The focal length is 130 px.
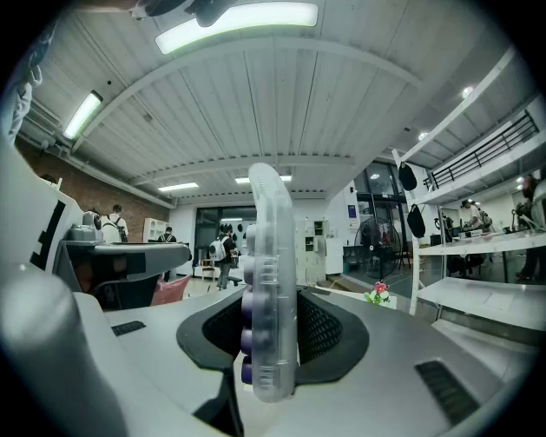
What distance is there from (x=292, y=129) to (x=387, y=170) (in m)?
6.033

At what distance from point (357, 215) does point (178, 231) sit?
6422 mm

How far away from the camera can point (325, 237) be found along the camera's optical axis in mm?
3526

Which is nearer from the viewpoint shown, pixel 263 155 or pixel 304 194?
pixel 263 155

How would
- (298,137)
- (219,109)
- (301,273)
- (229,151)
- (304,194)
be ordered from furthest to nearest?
1. (304,194)
2. (301,273)
3. (229,151)
4. (298,137)
5. (219,109)

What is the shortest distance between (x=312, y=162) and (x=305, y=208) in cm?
203.4

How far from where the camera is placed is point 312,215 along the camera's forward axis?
4174mm

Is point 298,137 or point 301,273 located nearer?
point 298,137

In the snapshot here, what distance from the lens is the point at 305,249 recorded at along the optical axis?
3.523m

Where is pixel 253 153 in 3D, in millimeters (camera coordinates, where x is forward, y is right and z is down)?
(2381, -373, -1269)

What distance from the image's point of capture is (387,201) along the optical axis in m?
4.486

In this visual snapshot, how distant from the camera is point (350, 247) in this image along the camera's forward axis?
3610 mm

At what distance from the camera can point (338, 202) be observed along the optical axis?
4215 mm

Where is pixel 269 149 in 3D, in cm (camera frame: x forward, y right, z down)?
(229.9, -6.8, -129.3)

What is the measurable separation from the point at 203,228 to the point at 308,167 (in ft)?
13.122

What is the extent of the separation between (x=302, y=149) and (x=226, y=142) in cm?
140.5

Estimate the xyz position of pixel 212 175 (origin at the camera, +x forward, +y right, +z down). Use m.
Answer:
(3.093, -1.555, -1.091)

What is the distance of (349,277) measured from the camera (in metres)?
2.820

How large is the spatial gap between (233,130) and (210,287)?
3455 millimetres

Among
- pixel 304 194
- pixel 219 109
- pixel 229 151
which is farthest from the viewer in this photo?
pixel 304 194

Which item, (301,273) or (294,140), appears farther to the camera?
(301,273)

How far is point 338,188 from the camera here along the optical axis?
342.2 cm

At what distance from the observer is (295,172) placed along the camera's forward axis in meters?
3.087
